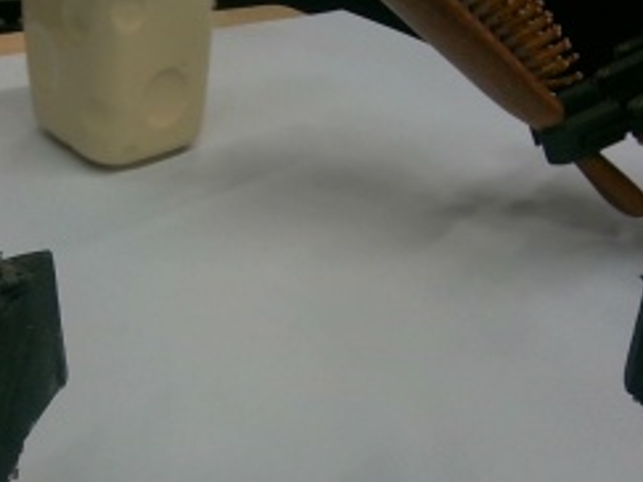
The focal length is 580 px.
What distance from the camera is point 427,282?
0.300m

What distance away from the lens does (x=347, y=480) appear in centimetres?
19.7

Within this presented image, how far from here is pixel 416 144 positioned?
1.433 ft

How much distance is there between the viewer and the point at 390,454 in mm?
209

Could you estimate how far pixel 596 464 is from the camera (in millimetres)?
226

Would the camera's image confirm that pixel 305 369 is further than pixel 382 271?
No

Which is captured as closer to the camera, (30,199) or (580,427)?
(580,427)

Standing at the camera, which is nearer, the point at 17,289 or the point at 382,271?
the point at 17,289

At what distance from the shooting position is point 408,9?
271 millimetres

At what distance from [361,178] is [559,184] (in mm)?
159

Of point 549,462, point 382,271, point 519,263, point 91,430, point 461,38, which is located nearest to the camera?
point 91,430

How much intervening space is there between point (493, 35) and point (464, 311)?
0.446 feet

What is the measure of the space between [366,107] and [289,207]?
0.182m

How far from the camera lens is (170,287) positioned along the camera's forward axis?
10.07 inches

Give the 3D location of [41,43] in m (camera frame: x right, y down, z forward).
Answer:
(-0.150, -0.105, 0.300)

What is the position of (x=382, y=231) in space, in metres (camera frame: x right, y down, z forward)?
(0.034, -0.005, 0.330)

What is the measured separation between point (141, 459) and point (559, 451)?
0.159m

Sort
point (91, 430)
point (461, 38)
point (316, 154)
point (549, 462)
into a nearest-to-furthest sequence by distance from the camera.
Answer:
point (91, 430)
point (549, 462)
point (461, 38)
point (316, 154)

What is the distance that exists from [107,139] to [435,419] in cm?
21.8

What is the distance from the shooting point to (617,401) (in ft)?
0.843

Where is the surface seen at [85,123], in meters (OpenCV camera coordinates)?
(-0.127, -0.063, 0.304)

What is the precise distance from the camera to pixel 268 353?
0.237 m

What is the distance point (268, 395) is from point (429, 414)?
0.065 metres
